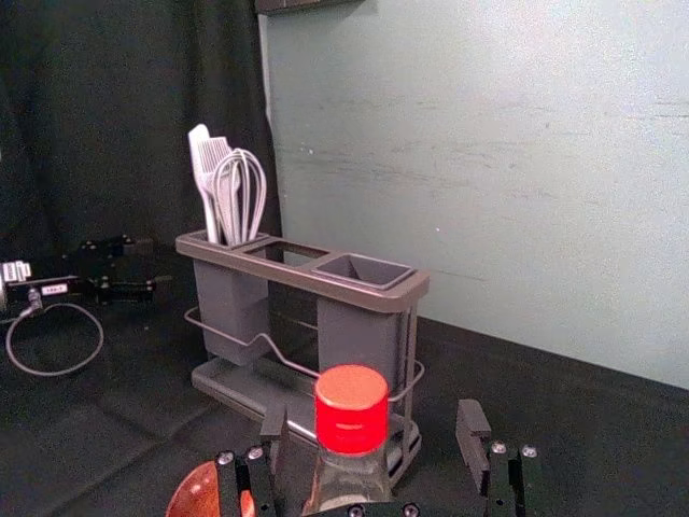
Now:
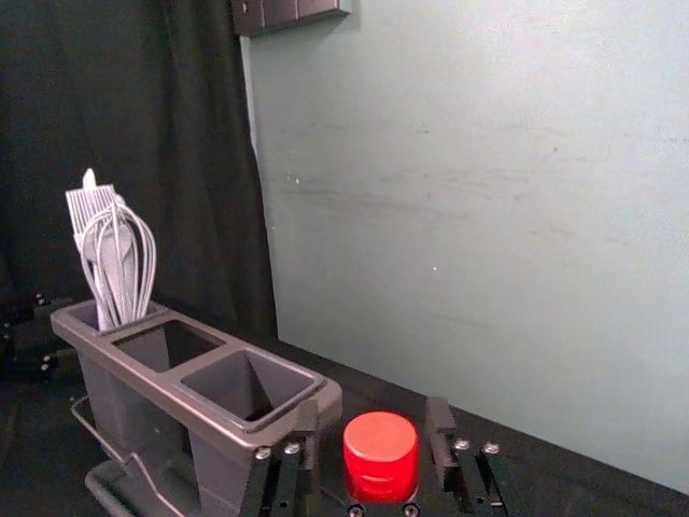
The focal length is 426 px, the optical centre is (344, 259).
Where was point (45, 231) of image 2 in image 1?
[82, 192]
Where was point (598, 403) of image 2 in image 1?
[574, 340]
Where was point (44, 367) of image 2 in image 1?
[149, 288]
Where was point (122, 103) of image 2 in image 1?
[152, 74]
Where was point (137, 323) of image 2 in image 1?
[253, 242]
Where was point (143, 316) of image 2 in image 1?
[254, 238]
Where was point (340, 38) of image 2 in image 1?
[358, 20]
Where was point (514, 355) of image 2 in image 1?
[505, 304]
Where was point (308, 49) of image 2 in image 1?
[326, 29]
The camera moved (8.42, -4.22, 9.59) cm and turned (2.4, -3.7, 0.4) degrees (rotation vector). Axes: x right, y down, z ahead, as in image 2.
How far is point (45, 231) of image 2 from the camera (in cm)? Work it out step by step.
Match in image 1: (82, 192)
Lens distortion: small
Without the rotation = (82, 192) rotated by (-2.4, 3.7, -0.4) degrees = (119, 214)
Parallax in x = 119 - 45 = 74 px
Pixels from centre = 119 - 344 = -225 px
Depth = (focal length * move right - pixels from centre * move ahead) / parallax = (426 * 8.42 - (-225) * 9.59) / 74 = (3586.92 - (-2157.75)) / 74 = 5744.67 / 74 = 77.6 cm
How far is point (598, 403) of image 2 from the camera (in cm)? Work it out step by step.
Match in image 1: (574, 340)
Lens distortion: small
Without the rotation = (574, 340) rotated by (-2.4, 3.7, -0.4) degrees = (614, 360)
Parallax in y = 360 - 403 = -43 px
Pixels from centre = 360 - 259 = 101 px
Depth = (focal length * move down - pixels from centre * move ahead) / parallax = (426 * (-4.22) - 101 * 9.59) / (-43) = (-1797.72 - 968.59) / (-43) = -2766.31 / (-43) = 64.3 cm
